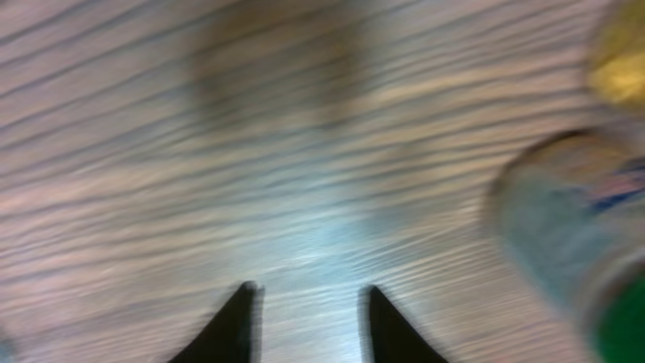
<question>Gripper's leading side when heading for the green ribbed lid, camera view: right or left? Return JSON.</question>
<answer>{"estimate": "right"}</answer>
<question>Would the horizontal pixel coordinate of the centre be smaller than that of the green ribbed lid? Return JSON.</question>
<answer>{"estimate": "yes"}</answer>
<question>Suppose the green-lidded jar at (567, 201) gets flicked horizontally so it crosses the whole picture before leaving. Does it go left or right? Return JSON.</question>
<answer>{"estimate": "left"}</answer>
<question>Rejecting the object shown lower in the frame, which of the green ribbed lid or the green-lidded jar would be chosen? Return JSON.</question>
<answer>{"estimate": "the green-lidded jar"}</answer>
